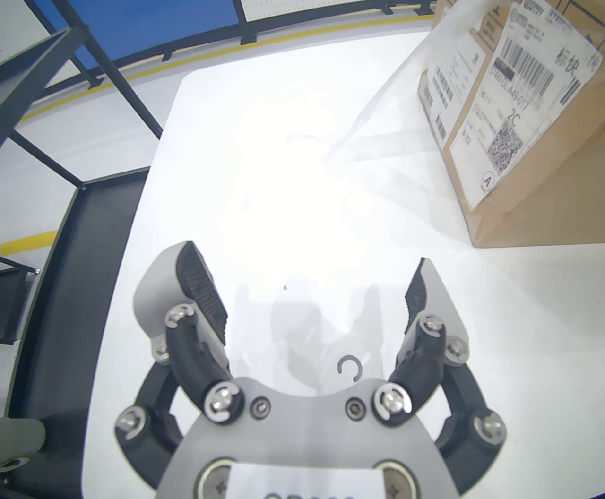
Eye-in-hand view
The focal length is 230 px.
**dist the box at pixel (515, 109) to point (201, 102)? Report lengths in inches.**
approximately 15.7 in

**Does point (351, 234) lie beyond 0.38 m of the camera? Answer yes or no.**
no

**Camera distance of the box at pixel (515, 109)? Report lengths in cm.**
approximately 13.2 cm

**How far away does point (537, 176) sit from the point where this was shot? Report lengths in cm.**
approximately 12.2 cm

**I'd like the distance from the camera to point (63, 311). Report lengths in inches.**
approximately 19.3 in

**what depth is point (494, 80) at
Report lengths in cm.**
approximately 14.7 cm

